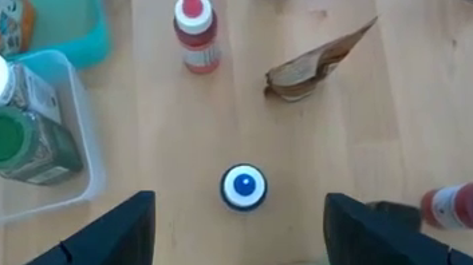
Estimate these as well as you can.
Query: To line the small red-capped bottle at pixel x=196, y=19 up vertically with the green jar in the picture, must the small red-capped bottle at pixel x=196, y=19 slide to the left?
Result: yes
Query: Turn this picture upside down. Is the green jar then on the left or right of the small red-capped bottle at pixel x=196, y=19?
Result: right
